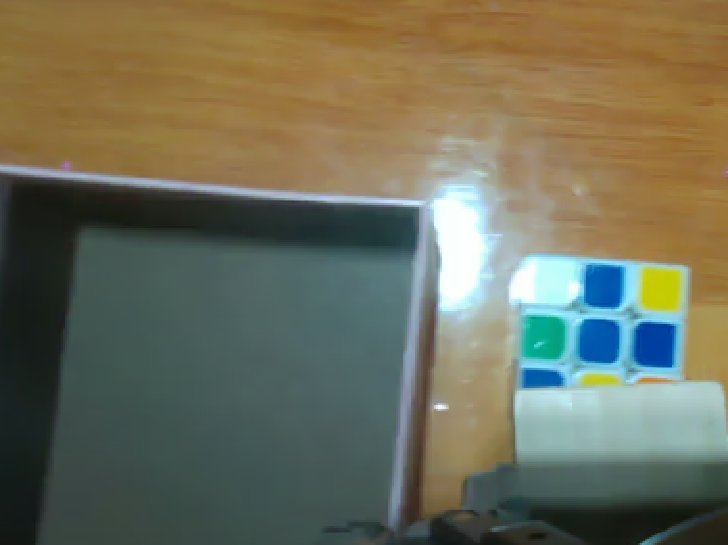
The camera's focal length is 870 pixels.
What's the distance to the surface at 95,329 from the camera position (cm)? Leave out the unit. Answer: 36.6
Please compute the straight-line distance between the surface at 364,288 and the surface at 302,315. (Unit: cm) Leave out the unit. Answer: 2.7
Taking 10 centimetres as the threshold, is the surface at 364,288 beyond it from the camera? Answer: Yes
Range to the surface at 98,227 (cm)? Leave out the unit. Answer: 36.8
